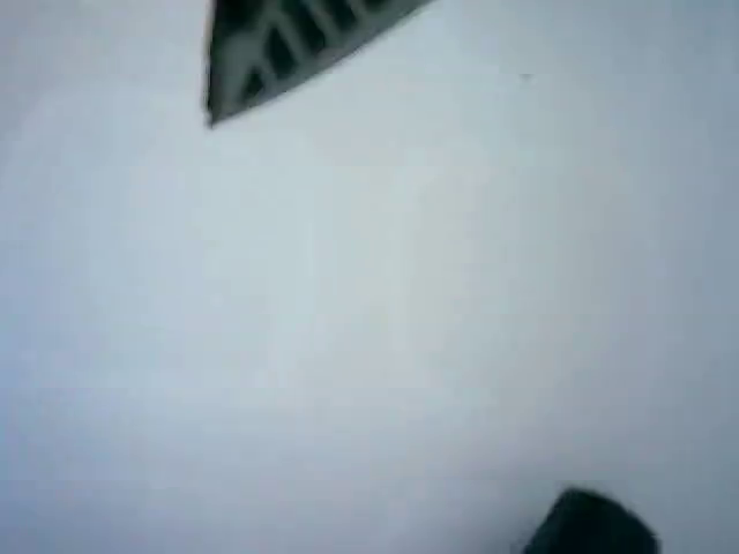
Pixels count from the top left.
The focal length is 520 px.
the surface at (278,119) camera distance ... 203 mm
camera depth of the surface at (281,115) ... 202 mm
